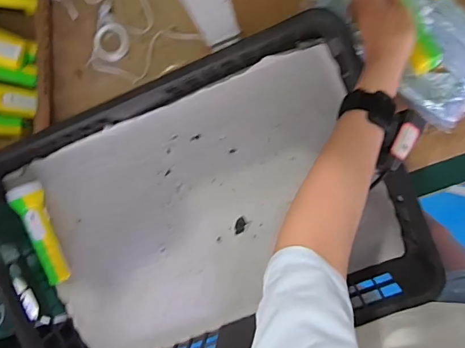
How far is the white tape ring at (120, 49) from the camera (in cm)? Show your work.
Endpoints: (111, 22), (111, 62)
True size ≈ 6.5 cm
Apparent size = 62 − 22 = 40 px
Focal length ≈ 420 px
Depth = focal length × true size ÷ apparent size = 420 × 6.5 ÷ 40 = 68.2 cm
